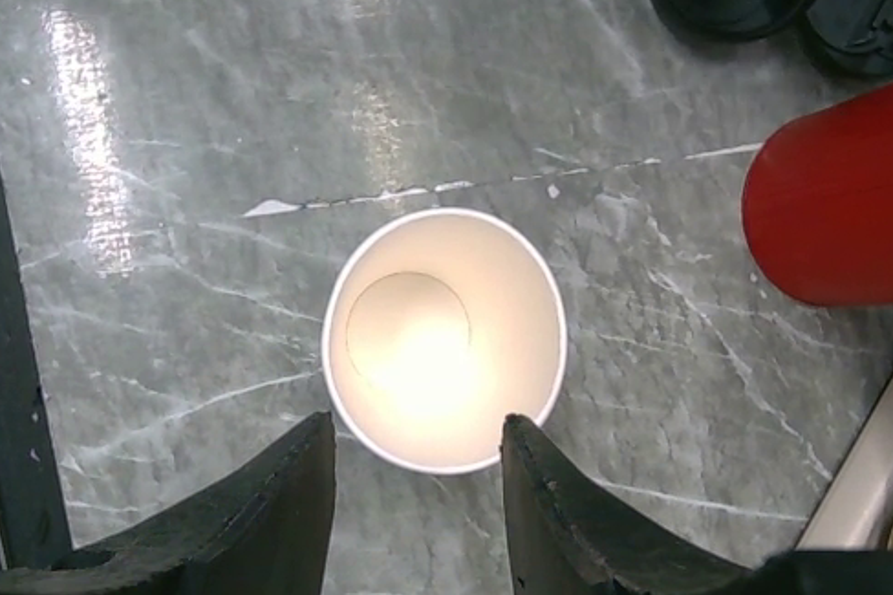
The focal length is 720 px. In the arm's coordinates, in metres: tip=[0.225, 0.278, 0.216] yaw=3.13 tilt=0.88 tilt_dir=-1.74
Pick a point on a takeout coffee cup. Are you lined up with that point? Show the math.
Takeout coffee cup: pixel (441, 339)
Going straight down, the gripper lands at: (364, 380)
Error right in the image: about 0.040 m
Error up in the image: about 0.018 m
Image right, in the arm's axes = (cos(yaw), sin(yaw)) = (cos(3.13), sin(3.13)) = (-1.000, 0.012)
Image up, in the arm's axes = (-sin(yaw), cos(yaw)) = (-0.012, -1.000)
Move = error right * image right + error up * image up = 0.040 * (-1.000, 0.012) + 0.018 * (-0.012, -1.000) = (-0.040, -0.018) m
New position = tip + move = (0.225, 0.278) + (-0.040, -0.018) = (0.185, 0.260) m
Distance to move = sqrt((-0.040)^2 + (-0.018)^2) = 0.044 m
Lined up (within 0.02 m)? 0.044 >= 0.02, so no
